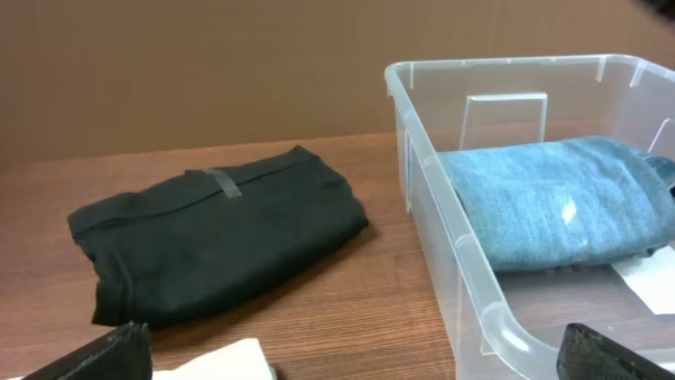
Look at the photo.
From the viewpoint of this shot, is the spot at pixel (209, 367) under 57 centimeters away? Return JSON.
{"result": true}

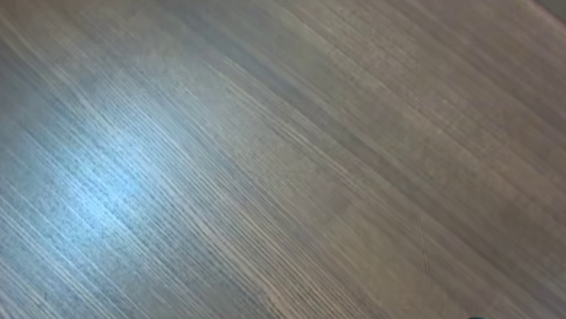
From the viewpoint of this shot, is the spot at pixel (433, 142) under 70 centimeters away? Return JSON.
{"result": true}

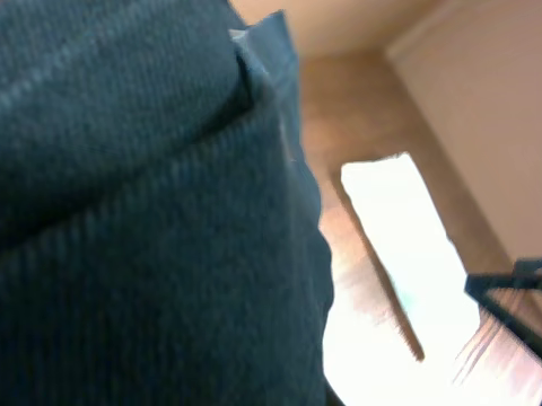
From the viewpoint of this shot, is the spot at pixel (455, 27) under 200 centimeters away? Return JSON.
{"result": true}

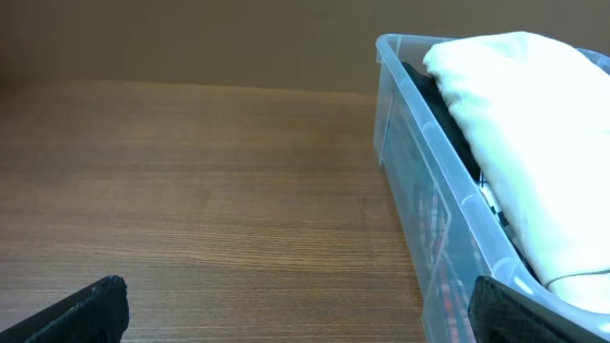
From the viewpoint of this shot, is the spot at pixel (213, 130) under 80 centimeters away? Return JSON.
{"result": true}

